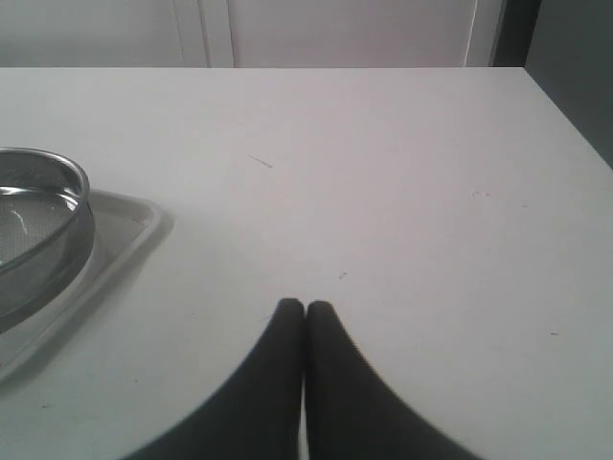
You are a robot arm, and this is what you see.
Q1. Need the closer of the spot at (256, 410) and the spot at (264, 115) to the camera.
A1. the spot at (256, 410)

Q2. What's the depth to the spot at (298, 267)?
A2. 14.2 in

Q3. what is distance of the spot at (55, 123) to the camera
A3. 22.2 in

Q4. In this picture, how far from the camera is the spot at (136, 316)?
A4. 12.7 in

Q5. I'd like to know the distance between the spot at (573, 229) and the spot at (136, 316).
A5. 13.6 in

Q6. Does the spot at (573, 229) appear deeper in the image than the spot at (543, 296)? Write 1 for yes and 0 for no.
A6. 1

